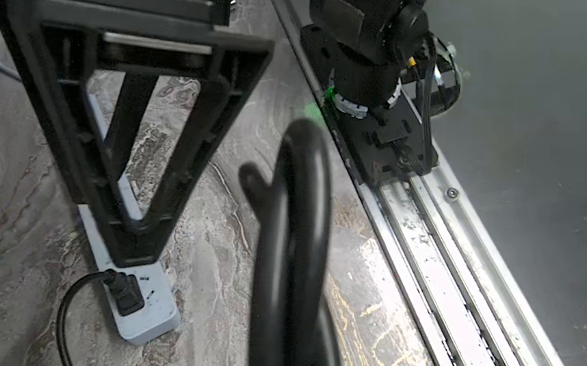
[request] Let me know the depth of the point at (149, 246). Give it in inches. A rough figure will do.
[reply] 7
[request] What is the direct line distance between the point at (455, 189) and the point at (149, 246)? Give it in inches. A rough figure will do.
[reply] 12
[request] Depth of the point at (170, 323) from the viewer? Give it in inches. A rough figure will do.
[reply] 13
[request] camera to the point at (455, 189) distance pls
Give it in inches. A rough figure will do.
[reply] 16
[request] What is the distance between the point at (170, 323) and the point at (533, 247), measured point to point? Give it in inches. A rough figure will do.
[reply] 12
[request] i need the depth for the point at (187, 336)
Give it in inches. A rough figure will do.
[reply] 14
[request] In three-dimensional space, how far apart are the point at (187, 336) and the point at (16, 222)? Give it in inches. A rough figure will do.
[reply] 7
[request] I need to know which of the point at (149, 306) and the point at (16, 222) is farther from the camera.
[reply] point at (16, 222)
